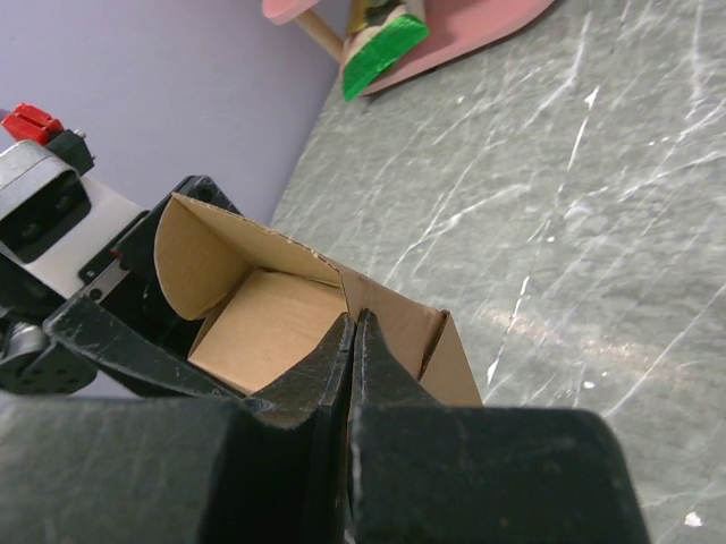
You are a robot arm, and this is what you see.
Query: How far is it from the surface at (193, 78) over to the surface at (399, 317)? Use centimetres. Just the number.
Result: 70.0
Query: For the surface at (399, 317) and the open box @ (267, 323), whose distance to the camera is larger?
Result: open box @ (267, 323)
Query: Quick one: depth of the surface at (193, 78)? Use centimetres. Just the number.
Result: 71.1
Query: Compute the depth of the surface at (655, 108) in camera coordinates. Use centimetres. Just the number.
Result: 41.3
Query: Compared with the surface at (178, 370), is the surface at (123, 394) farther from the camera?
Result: yep
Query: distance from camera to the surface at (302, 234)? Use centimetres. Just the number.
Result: 72.1
